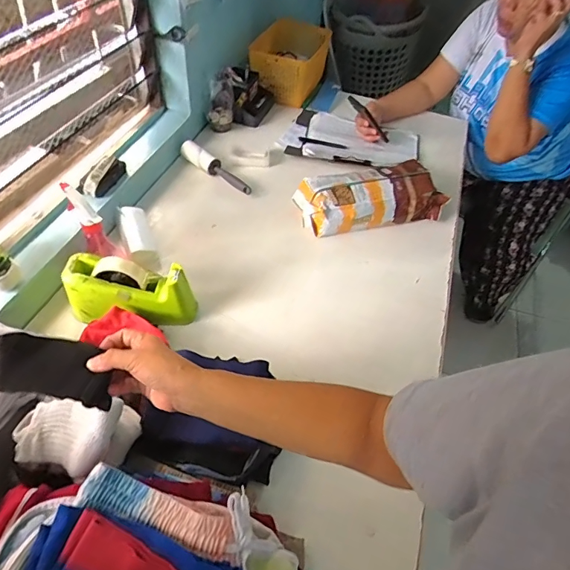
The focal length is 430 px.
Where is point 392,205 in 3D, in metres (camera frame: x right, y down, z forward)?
(0.223, -0.166, 0.887)

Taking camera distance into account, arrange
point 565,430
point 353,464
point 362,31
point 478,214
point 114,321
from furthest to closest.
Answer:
point 362,31
point 478,214
point 114,321
point 353,464
point 565,430

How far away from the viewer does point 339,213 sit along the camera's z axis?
2.870 feet

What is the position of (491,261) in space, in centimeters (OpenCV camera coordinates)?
(60.8, -6.9, 126.3)

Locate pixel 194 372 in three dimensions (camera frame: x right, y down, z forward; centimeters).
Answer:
(-9.2, 8.9, 43.5)

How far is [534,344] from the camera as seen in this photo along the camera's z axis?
172.3cm

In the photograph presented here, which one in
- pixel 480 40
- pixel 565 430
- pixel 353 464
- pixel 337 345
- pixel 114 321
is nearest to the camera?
pixel 565 430

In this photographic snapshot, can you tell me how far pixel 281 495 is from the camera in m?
0.59

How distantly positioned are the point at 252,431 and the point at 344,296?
17.35 inches

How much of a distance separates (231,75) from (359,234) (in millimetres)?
602

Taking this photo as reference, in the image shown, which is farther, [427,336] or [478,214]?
[478,214]

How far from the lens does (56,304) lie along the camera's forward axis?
79.7cm

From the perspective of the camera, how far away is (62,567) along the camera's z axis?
0.41 meters

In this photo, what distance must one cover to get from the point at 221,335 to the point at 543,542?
0.59 m

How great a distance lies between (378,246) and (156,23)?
698 millimetres

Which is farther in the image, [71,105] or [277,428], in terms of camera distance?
[71,105]

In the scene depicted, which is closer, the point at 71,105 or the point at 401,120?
the point at 71,105

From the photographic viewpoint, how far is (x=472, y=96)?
118.3 centimetres

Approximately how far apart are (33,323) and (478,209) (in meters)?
1.21

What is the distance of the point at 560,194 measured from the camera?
4.184 ft

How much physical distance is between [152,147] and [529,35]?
828mm

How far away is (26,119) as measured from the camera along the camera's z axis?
32.44 inches

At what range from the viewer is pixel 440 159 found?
117.5cm
